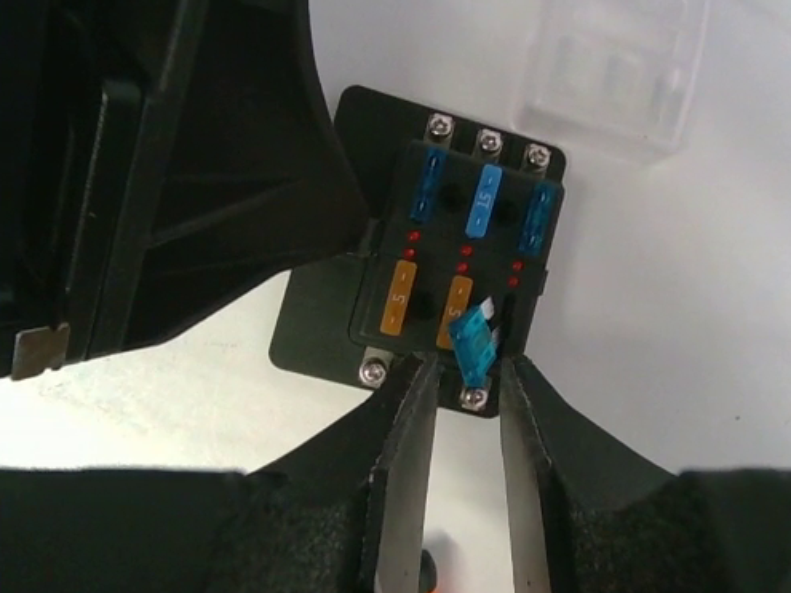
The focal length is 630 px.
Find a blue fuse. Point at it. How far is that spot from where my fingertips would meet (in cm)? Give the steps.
Where the fingertips would meet: at (455, 368), depth ≈ 14.9 cm
Blue fuse: at (491, 183), depth ≈ 16.9 cm
Ahead = object depth − fingertip depth = 16.9 − 14.9 = 2.0 cm
Right of the fingertips ≈ 0.9 cm
Down from the fingertips ≈ -4.7 cm
Total distance = √(ahead² + right² + down²) = √(2.0² + 0.9² + (-4.7)²) = 5.2 cm
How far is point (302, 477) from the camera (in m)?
0.07
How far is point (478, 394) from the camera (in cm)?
17.7
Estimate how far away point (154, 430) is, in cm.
17.7
